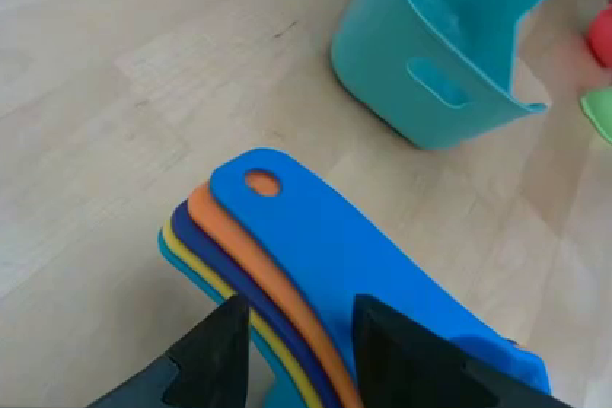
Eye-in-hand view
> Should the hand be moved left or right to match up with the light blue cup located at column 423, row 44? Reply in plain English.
Relative to the end effector, the light blue cup located at column 423, row 44 falls on the right.
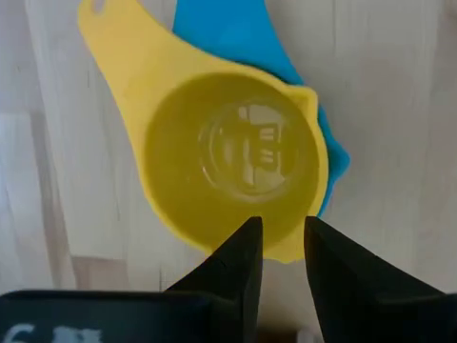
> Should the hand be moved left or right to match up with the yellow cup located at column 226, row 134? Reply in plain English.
Relative to the end effector, the yellow cup located at column 226, row 134 falls on the left.
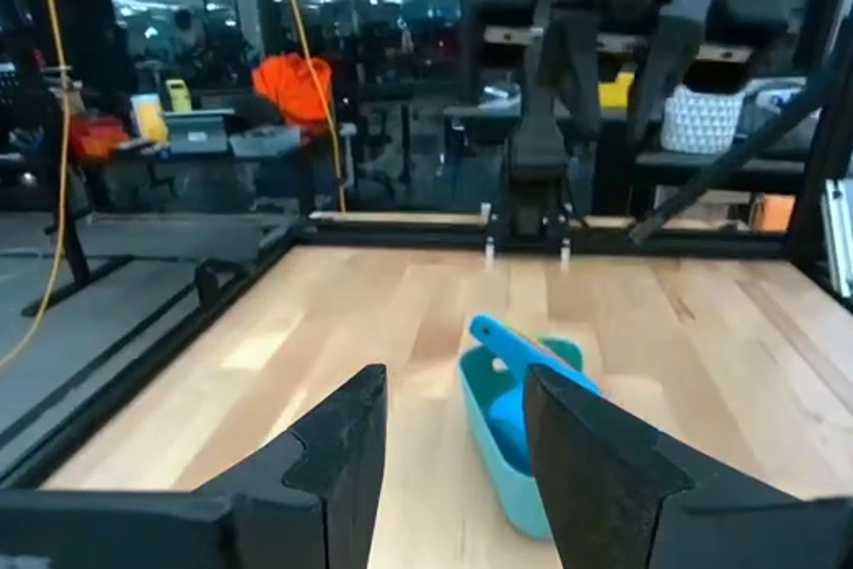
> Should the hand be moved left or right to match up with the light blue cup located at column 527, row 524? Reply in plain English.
Relative to the end effector, the light blue cup located at column 527, row 524 falls on the right.
